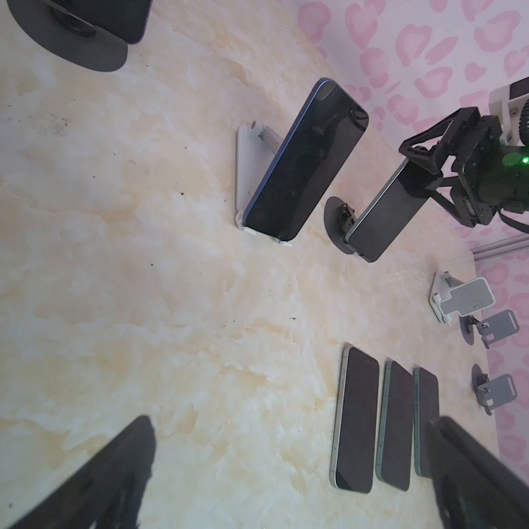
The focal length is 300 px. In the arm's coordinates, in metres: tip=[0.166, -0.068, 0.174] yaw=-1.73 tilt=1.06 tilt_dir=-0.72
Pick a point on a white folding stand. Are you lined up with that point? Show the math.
White folding stand: pixel (258, 140)
Spot straight below the gripper: (120, 411)
Offset right in the picture ≈ 0.099 m
Offset up in the picture ≈ 0.276 m
Picture right, in the arm's axes = (cos(yaw), sin(yaw)) = (cos(-1.73), sin(-1.73)) = (-0.159, -0.987)
Picture up, in the arm's axes = (-sin(yaw), cos(yaw)) = (0.987, -0.159)
Move = offset right · picture right + offset up · picture up = 0.099 · (-0.159, -0.987) + 0.276 · (0.987, -0.159) = (0.257, -0.142) m
Target = tip + move = (0.166, -0.068) + (0.257, -0.142) = (0.423, -0.210) m
Length of the move = √(0.257² + (-0.142)²) = 0.294 m
Lined up (within 0.02 m)? 0.294 ≥ 0.02, so no
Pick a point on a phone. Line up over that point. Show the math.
Phone: pixel (352, 452)
Spot straight below the gripper: (120, 411)
Offset right in the picture ≈ 0.252 m
Offset up in the picture ≈ -0.054 m
Picture right, in the arm's axes = (cos(yaw), sin(yaw)) = (cos(-1.73), sin(-1.73)) = (-0.159, -0.987)
Picture up, in the arm's axes = (-sin(yaw), cos(yaw)) = (0.987, -0.159)
Move = offset right · picture right + offset up · picture up = 0.252 · (-0.159, -0.987) + (-0.054) · (0.987, -0.159) = (-0.093, -0.240) m
Target = tip + move = (0.166, -0.068) + (-0.093, -0.240) = (0.073, -0.308) m
Length of the move = √((-0.093)² + (-0.240)²) = 0.257 m
Lined up already (within 0.02 m)? 0.257 ≥ 0.02, so no
